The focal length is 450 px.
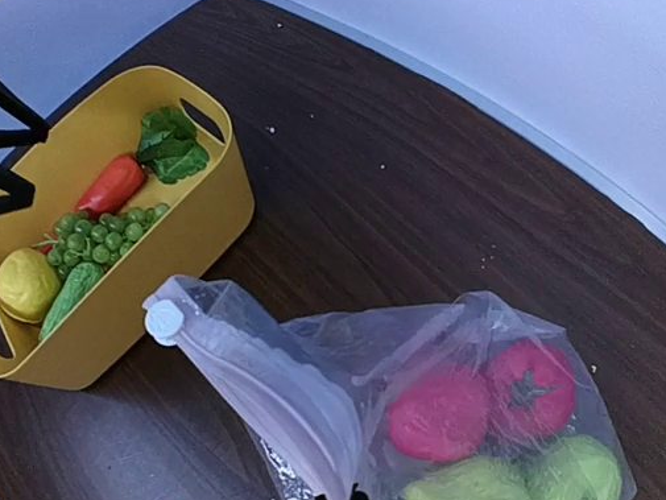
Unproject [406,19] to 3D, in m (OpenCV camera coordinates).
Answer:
(0.089, -0.283, 0.494)

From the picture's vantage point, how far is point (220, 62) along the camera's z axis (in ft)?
1.882

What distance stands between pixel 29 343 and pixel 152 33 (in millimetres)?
531

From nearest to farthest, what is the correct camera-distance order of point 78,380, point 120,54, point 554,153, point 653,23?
point 653,23, point 78,380, point 554,153, point 120,54

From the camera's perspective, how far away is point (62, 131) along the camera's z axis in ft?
1.321

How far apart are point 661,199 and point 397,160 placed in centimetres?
28.5

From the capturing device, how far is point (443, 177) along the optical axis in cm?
43.5

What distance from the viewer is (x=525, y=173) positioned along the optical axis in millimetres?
425

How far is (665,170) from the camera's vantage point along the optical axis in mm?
349

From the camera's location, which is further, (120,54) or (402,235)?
(120,54)

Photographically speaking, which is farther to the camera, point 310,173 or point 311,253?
point 310,173

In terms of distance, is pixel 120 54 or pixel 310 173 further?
pixel 120 54

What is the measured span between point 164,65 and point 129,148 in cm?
20.1

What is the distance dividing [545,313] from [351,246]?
0.187 meters

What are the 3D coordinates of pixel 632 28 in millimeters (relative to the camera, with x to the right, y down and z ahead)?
(249, -190, 286)

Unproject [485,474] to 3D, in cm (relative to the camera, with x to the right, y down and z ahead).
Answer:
(10.0, 14.5, 25.4)

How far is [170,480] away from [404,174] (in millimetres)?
365

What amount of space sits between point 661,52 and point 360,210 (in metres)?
0.317

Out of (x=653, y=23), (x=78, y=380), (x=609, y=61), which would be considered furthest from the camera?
(x=78, y=380)

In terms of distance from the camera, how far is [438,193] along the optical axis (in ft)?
1.402

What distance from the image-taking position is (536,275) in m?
0.376

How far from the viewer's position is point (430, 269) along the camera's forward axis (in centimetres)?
39.3

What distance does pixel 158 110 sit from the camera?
44.4 cm
